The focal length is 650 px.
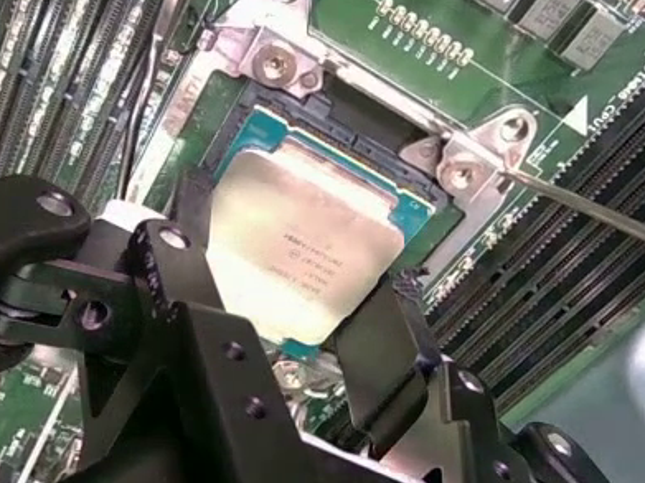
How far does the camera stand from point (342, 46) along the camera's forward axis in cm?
13.5

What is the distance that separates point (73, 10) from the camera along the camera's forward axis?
0.418 ft

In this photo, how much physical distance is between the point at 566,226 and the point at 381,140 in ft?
0.161

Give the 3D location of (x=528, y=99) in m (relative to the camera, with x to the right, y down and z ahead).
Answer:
(0.042, -0.029, 0.142)

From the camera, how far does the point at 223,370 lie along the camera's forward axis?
0.260 feet

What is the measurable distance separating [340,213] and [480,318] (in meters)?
0.053

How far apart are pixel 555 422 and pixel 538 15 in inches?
4.29

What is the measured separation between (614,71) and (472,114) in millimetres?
28

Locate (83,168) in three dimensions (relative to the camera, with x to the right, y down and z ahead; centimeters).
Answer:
(-5.5, -1.7, 14.6)

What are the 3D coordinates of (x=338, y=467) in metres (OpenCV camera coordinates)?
(0.002, 0.030, 0.087)

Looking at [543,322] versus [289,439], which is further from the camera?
[543,322]

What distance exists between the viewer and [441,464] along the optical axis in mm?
98

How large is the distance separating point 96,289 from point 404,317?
6.7 cm

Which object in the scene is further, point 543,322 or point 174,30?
point 543,322

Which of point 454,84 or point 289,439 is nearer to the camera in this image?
point 289,439

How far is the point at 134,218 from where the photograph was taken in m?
0.121

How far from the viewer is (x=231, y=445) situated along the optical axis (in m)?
0.068

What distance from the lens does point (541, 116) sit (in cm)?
14.4

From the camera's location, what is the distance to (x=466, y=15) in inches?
5.24

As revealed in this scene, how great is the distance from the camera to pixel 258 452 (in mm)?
70

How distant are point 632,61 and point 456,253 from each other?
0.053 m

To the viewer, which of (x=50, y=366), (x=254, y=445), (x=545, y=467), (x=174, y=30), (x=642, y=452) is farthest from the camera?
(x=50, y=366)

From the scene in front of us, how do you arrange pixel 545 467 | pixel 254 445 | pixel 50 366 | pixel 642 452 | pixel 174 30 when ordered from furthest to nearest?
pixel 50 366, pixel 642 452, pixel 174 30, pixel 545 467, pixel 254 445
